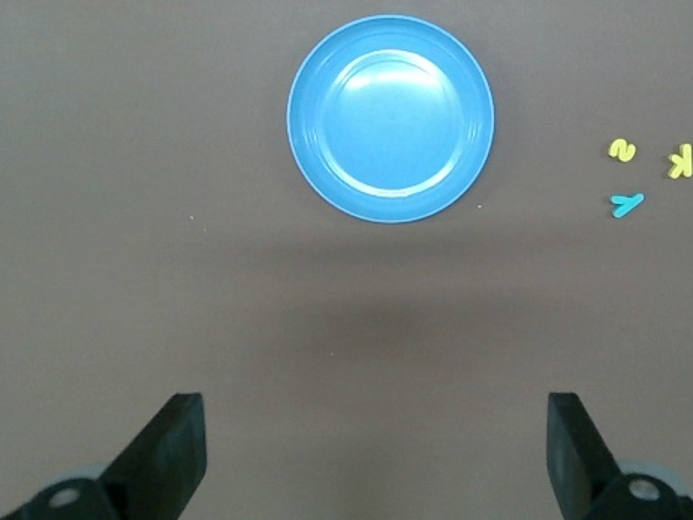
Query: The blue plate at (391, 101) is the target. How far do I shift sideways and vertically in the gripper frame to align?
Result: left 1.3cm / up 10.9cm
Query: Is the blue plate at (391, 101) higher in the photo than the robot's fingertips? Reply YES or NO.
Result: YES
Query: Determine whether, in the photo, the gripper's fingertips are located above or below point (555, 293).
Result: below
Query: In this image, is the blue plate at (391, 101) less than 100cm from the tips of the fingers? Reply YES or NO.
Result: YES
